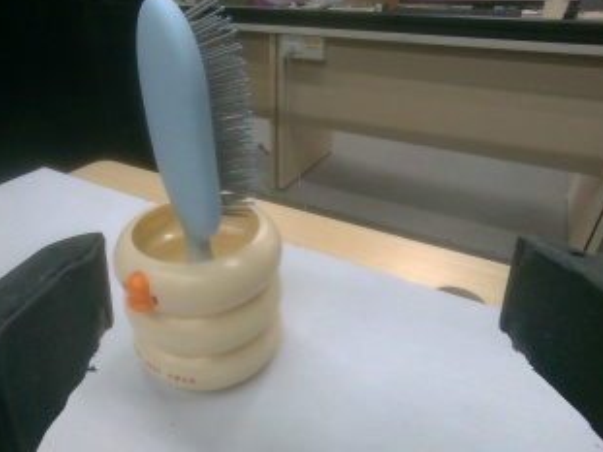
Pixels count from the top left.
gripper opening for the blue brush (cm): 4.5
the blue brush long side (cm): 9.7
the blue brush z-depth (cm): 15.8
